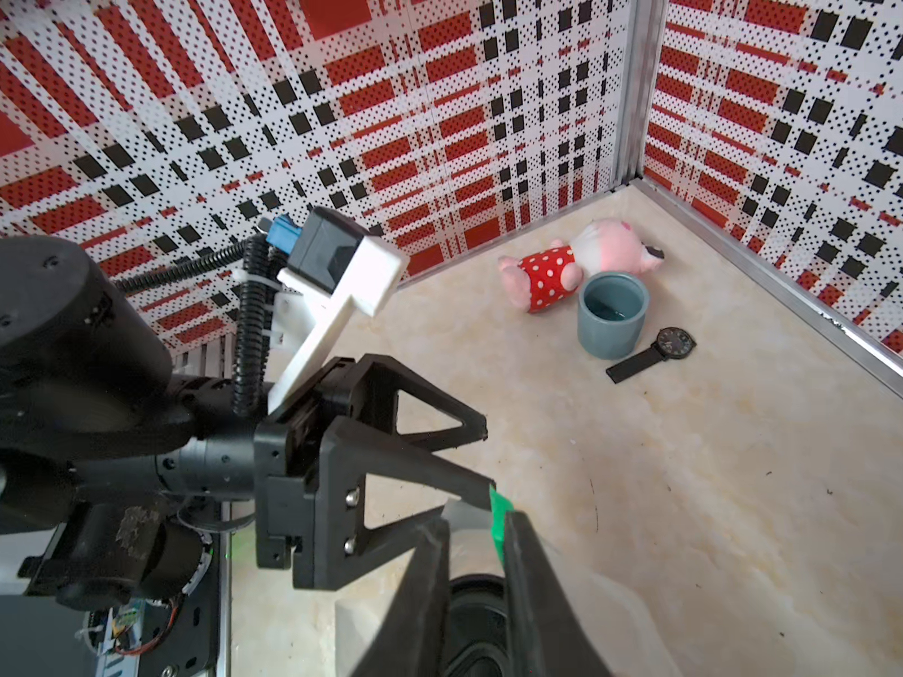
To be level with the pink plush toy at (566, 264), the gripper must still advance 407 mm.
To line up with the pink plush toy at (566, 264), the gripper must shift right.
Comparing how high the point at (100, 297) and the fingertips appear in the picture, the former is higher.
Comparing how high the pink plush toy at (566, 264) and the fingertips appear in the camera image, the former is higher.
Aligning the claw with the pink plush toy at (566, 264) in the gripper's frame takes 115 mm right and 55 mm down.
